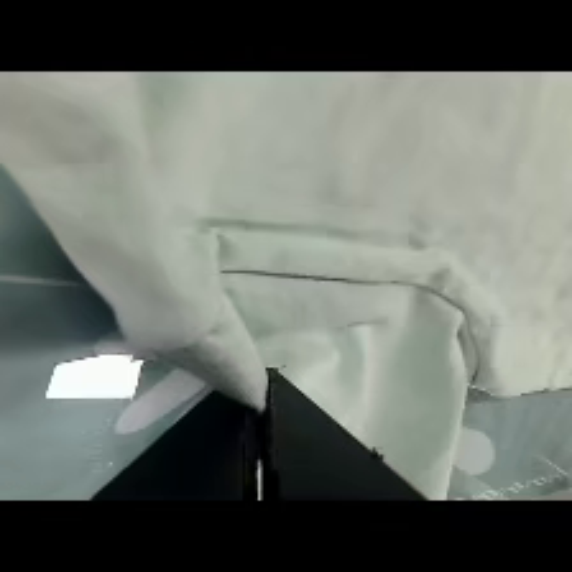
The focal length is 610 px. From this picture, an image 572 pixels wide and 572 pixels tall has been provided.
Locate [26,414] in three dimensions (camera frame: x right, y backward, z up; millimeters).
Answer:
(-60, -154, -30)

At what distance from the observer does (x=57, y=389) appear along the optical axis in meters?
0.15

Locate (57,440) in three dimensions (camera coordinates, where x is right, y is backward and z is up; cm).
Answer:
(-5.5, -16.2, -3.8)

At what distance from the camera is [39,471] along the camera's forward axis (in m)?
0.16

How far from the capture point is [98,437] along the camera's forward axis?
169 mm

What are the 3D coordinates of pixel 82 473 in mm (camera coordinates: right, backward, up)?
(-51, -172, -50)

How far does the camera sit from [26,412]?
15.3 centimetres

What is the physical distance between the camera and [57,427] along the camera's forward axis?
160 millimetres

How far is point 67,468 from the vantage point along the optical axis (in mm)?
168

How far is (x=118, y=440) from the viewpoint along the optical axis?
6.81 inches

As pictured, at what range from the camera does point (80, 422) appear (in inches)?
6.42

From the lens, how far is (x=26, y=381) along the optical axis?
149mm
